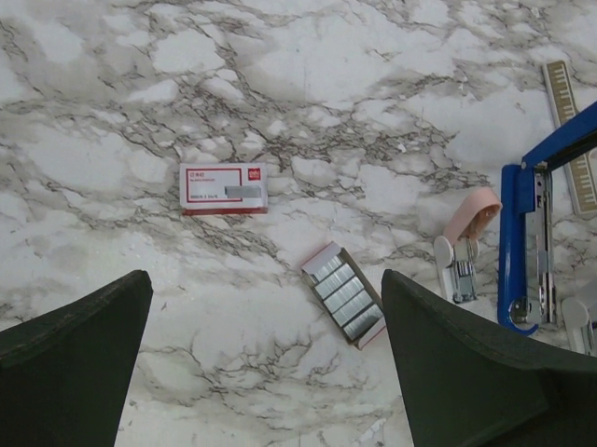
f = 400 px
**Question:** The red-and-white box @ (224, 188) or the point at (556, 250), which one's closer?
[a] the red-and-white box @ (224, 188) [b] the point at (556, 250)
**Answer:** [a]

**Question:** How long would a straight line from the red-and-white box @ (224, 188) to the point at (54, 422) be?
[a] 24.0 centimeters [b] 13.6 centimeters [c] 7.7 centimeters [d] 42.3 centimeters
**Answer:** [a]

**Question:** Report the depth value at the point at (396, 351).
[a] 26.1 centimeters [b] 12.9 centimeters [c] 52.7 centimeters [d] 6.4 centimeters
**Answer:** [b]

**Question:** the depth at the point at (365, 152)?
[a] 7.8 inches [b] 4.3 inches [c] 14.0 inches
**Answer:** [c]

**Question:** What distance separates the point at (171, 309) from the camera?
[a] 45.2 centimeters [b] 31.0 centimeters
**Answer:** [b]

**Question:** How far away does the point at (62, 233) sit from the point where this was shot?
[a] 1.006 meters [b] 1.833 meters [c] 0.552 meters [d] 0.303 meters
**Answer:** [d]

